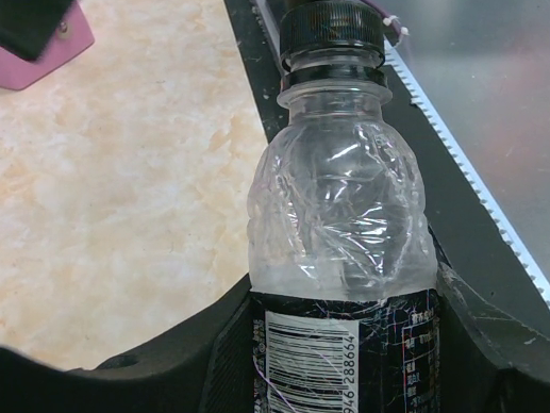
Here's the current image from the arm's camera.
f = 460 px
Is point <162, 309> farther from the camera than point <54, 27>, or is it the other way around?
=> point <162, 309>
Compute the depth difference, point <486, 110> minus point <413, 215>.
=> 324 millimetres
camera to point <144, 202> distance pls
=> 388 millimetres
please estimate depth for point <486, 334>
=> 87 millimetres
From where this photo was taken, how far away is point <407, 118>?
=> 429 millimetres
